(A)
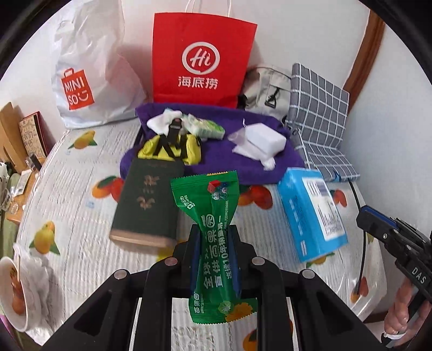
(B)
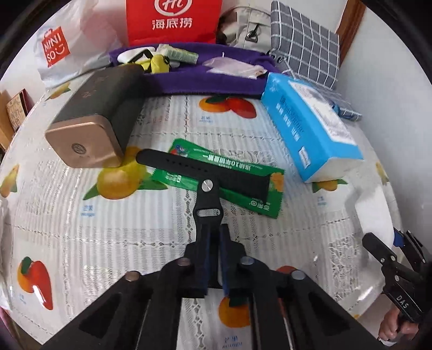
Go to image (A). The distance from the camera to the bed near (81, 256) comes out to 0.172 m.
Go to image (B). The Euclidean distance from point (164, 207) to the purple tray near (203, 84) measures 0.177 m.
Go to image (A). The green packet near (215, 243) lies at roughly 0.111 m from the camera.
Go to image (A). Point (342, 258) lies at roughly 0.240 m from the camera.
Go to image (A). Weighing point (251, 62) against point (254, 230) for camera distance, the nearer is point (254, 230).
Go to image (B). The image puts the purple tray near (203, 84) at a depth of 0.201 m.
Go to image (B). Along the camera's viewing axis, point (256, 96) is 0.237 m out.
